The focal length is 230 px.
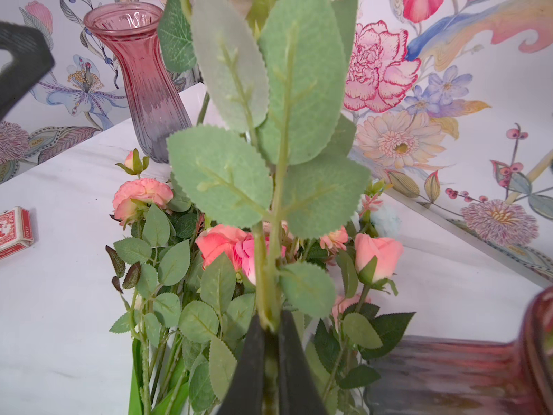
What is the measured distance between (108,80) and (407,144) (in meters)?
0.63

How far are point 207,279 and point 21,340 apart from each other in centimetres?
24.7

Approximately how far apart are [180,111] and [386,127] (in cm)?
36.2

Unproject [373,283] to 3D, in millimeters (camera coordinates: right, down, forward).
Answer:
(107, 79, 267)

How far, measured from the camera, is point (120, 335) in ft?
0.94

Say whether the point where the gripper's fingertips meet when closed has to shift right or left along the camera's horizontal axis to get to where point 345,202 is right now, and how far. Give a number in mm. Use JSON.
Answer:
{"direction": "right", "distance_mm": 26}

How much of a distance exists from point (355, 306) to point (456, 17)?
339 mm

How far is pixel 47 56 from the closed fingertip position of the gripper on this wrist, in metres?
0.15

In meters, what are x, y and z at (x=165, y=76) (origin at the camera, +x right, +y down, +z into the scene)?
(-0.175, -0.192, 0.350)

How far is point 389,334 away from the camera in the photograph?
0.780ft

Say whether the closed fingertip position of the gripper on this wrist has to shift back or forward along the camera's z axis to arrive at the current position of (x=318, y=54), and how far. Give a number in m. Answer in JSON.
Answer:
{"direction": "back", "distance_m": 0.035}

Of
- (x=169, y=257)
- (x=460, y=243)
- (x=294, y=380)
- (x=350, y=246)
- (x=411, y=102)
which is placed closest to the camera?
(x=294, y=380)

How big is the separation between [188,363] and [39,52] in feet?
0.85

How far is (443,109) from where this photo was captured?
1.109ft

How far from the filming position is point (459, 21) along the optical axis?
277 millimetres

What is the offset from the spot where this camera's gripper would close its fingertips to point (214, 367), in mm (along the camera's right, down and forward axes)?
(-55, 91, 121)

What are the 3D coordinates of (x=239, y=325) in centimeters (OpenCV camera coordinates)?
(-4.1, 11.9, 25.5)

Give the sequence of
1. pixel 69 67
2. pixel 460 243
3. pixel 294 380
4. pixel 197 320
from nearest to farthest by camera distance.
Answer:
1. pixel 294 380
2. pixel 197 320
3. pixel 460 243
4. pixel 69 67

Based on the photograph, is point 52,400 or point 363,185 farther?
point 52,400

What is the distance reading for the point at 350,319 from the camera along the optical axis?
26.0cm

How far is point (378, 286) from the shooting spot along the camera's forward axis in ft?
0.88

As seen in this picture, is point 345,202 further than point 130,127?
No

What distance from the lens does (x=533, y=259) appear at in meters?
0.39

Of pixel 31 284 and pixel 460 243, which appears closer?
pixel 31 284

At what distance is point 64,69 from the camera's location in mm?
426

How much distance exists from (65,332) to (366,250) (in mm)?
380

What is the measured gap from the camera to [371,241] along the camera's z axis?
0.910ft
